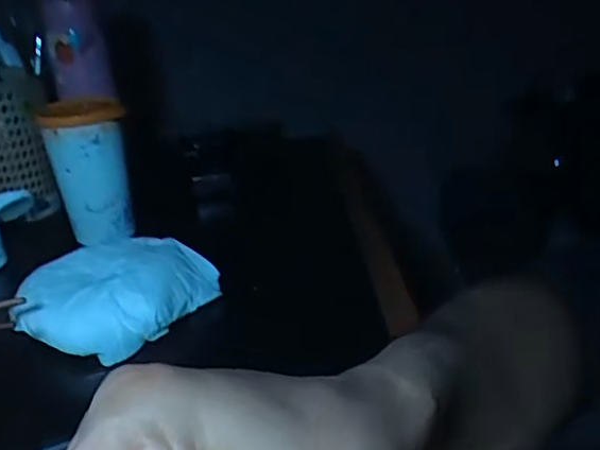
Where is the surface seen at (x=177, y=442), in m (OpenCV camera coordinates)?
(-0.030, 0.053, 0.149)

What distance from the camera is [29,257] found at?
2.241 ft

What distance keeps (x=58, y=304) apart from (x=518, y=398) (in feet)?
0.97

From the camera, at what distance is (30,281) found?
0.45 meters

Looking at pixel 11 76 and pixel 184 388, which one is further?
pixel 11 76

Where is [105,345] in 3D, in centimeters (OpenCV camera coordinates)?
(-12.8, 8.0, 40.5)

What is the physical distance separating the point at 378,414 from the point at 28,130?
0.53 meters

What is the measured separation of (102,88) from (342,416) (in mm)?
560

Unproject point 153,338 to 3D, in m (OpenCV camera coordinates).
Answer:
(-0.102, 0.079, 0.427)

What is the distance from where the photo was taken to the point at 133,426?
0.15 metres

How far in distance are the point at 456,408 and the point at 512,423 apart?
5.8cm

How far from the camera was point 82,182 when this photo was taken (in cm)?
54.1

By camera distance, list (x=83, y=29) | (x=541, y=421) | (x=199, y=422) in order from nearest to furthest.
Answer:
(x=199, y=422), (x=541, y=421), (x=83, y=29)

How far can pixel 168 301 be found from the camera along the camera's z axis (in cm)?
42.6

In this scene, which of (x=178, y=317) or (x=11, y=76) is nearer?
(x=178, y=317)

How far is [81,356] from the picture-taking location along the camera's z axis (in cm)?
41.0

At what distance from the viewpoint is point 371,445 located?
6.66 inches

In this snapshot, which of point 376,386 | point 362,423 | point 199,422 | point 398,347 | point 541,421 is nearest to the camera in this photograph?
point 199,422

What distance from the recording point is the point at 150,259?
449 millimetres

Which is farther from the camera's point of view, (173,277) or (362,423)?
(173,277)

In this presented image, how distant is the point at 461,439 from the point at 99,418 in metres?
0.15

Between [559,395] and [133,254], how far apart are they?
0.998 feet

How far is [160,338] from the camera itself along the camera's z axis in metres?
0.43
